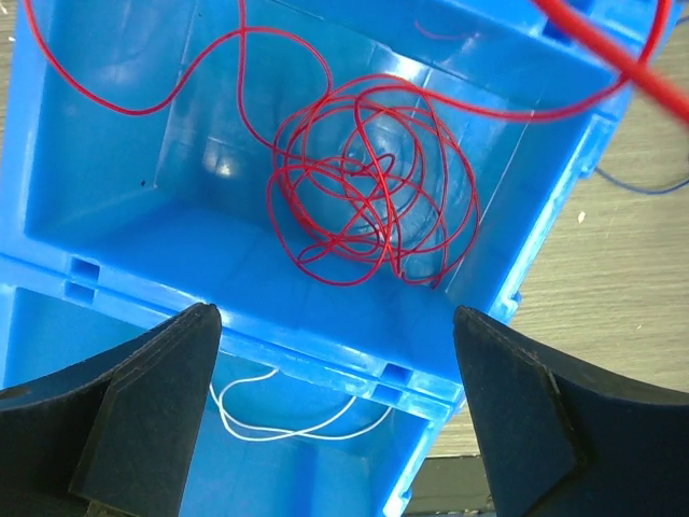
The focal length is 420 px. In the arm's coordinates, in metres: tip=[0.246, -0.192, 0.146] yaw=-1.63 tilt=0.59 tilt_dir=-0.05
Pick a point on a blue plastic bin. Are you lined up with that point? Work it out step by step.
Blue plastic bin: at (293, 476)
Where the gripper would land: (338, 232)
Gap right in the picture ≈ -0.032 m
Gap up in the picture ≈ -0.169 m
Picture right, in the arm's axes = (cos(yaw), sin(yaw)) = (cos(-1.63), sin(-1.63)) = (-0.059, -0.998)
Picture up, in the arm's axes = (-sin(yaw), cos(yaw)) = (0.998, -0.059)
Move = gap right * picture right + gap up * picture up = -0.032 * (-0.059, -0.998) + (-0.169) * (0.998, -0.059) = (-0.167, 0.042) m
Goal = tip + move = (0.246, -0.192) + (-0.167, 0.042) = (0.079, -0.150) m
Length of the move = sqrt((-0.167)^2 + 0.042^2) = 0.172 m
Lined up (within 0.02 m)? 0.172 >= 0.02, so no
